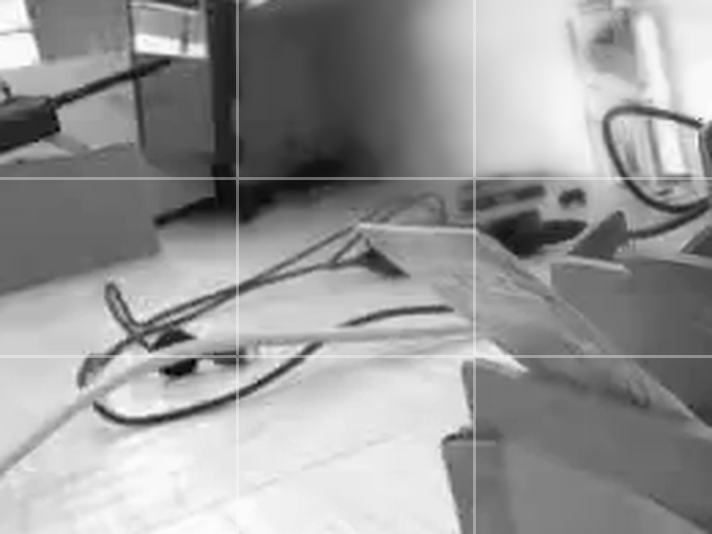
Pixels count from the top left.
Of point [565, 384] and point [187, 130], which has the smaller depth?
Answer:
The nearer one is point [565, 384].
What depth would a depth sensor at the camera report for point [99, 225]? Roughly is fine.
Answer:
It's about 128 cm away.
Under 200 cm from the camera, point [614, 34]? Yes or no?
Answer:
Yes
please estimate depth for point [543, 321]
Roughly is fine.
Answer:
Maybe 18 cm.
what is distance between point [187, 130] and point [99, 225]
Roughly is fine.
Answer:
About 26 cm apart.
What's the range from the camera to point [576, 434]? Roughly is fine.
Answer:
Roughly 20 cm.
